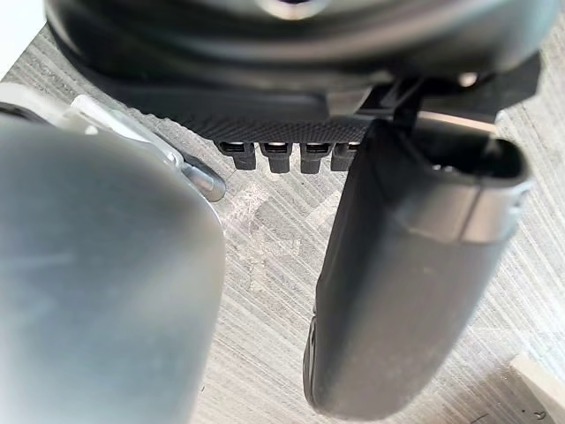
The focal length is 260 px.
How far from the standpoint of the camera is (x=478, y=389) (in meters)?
0.92

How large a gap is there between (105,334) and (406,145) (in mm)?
108

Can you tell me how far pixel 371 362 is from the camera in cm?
6.3

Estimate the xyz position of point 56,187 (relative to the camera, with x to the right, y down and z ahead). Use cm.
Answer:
(-10.3, -1.6, 11.3)

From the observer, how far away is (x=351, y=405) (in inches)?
2.84

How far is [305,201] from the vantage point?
2.071 ft

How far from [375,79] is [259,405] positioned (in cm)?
95.6

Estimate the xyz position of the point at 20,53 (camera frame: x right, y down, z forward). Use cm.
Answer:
(-43.9, -27.6, 40.6)

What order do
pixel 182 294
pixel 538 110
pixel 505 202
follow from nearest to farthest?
pixel 505 202
pixel 182 294
pixel 538 110

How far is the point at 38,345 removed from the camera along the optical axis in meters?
0.07

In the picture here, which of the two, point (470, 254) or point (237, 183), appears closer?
point (470, 254)

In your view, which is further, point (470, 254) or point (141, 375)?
point (141, 375)

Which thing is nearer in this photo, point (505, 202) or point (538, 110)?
point (505, 202)

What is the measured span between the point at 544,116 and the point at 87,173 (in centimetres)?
93.9

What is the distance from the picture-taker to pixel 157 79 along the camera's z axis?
4.6cm

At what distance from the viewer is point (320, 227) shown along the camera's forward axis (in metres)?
0.66

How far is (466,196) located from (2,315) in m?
0.11

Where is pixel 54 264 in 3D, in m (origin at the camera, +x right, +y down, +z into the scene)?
(-0.076, 0.012, 0.083)

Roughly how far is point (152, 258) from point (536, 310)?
3.801 ft

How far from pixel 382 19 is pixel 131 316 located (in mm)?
122

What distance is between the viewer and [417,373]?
6.5 cm

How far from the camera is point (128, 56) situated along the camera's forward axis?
0.143ft

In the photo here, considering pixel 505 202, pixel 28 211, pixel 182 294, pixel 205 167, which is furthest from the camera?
pixel 205 167
